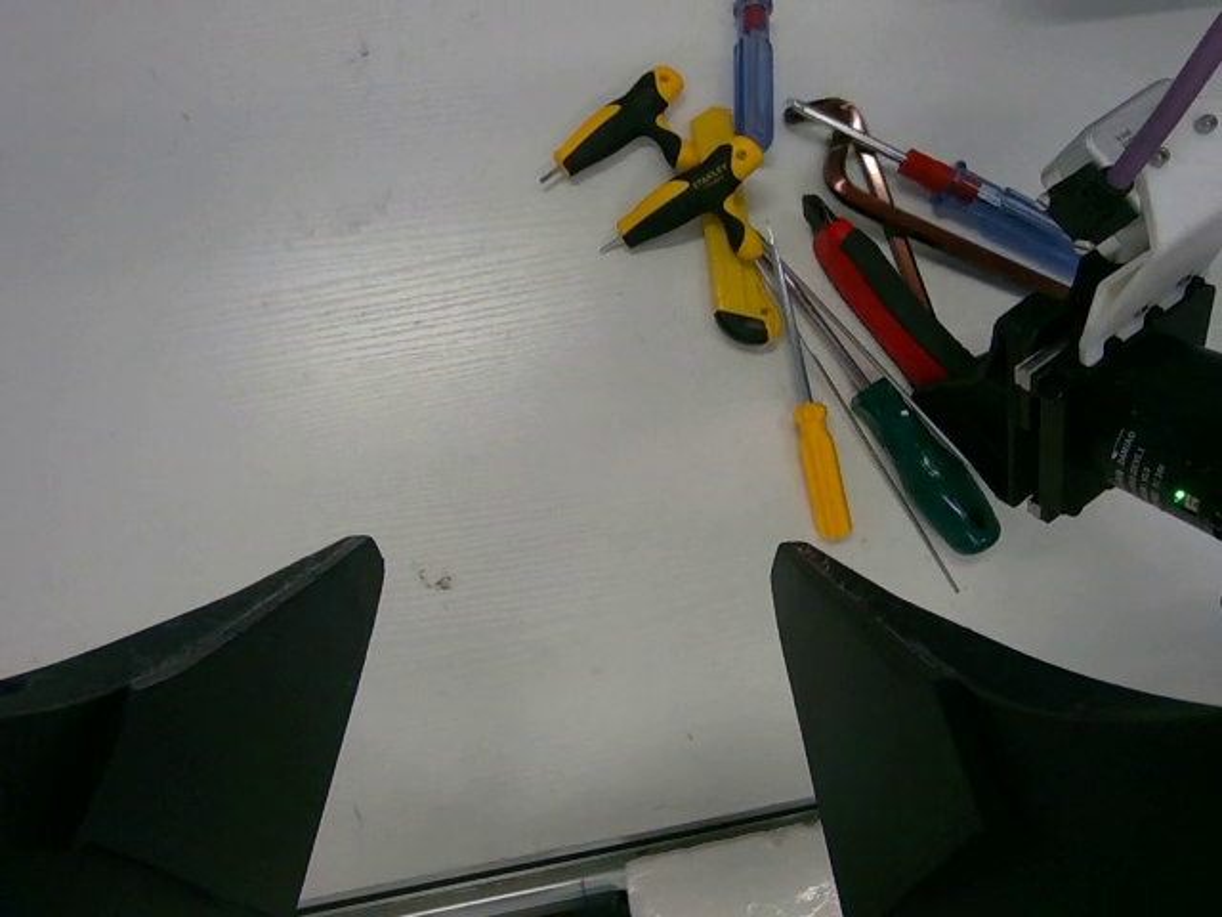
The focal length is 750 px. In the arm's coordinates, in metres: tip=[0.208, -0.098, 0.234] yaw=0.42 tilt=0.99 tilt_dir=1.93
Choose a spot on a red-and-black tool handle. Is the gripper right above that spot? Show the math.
Red-and-black tool handle: pixel (905, 329)
Going straight down, the gripper lands at: (553, 550)
Error right in the picture ≈ 0.169 m
Error up in the picture ≈ 0.107 m
Picture right, in the arm's axes = (cos(yaw), sin(yaw)) = (cos(0.42), sin(0.42)) = (0.913, 0.408)
Picture up, in the arm's axes = (-sin(yaw), cos(yaw)) = (-0.408, 0.913)
Move = error right × picture right + error up × picture up = 0.169 × (0.913, 0.408) + 0.107 × (-0.408, 0.913) = (0.111, 0.167) m
Goal = tip + move = (0.208, -0.098) + (0.111, 0.167) = (0.319, 0.069) m
Length of the move = √(0.111² + 0.167²) = 0.201 m
Lined up (within 0.02 m)? 0.201 ≥ 0.02, so no
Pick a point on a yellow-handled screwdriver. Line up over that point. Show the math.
Yellow-handled screwdriver: pixel (821, 463)
Going straight down, the gripper lands at: (553, 550)
Error right in the picture ≈ 0.130 m
Error up in the picture ≈ 0.043 m
Picture right, in the arm's axes = (cos(yaw), sin(yaw)) = (cos(0.42), sin(0.42)) = (0.913, 0.408)
Picture up, in the arm's axes = (-sin(yaw), cos(yaw)) = (-0.408, 0.913)
Move = error right × picture right + error up × picture up = 0.130 × (0.913, 0.408) + 0.043 × (-0.408, 0.913) = (0.101, 0.092) m
Goal = tip + move = (0.208, -0.098) + (0.101, 0.092) = (0.309, -0.006) m
Length of the move = √(0.101² + 0.092²) = 0.137 m
Lined up to begin with (within 0.02 m)? 0.137 ≥ 0.02, so no
